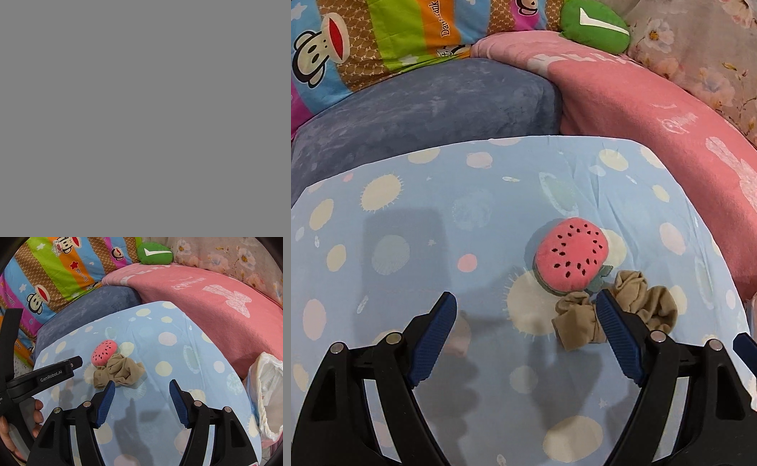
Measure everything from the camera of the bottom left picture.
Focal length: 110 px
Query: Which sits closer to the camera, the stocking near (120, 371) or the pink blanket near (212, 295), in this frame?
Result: the stocking
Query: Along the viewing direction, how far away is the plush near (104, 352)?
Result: ~22.7 centimeters
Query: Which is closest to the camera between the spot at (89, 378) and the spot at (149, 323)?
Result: the spot at (89, 378)
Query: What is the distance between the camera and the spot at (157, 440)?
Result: ~14.1 centimeters
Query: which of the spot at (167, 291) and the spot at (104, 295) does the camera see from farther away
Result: the spot at (104, 295)
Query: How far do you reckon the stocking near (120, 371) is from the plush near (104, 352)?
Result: ~6.7 centimeters
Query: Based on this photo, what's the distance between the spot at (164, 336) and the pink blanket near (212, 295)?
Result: ~26.1 centimeters
